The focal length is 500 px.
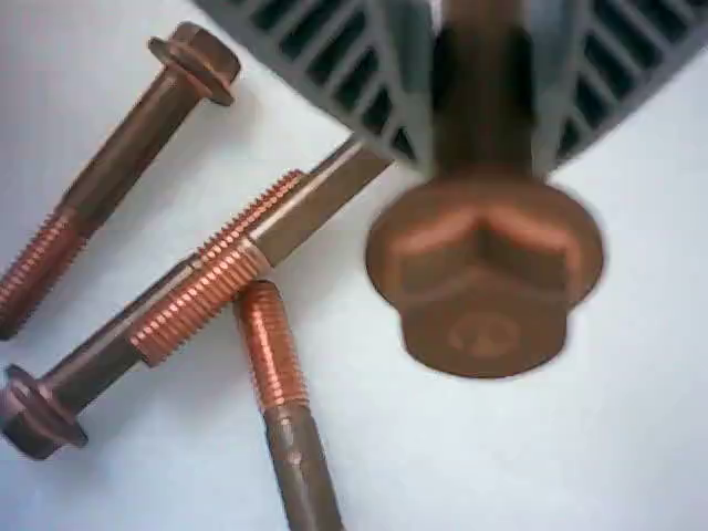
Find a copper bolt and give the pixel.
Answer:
(483, 278)

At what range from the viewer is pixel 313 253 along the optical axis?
215 millimetres

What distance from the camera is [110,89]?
19.1 cm

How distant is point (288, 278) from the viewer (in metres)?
0.22

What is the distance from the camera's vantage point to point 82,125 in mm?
195
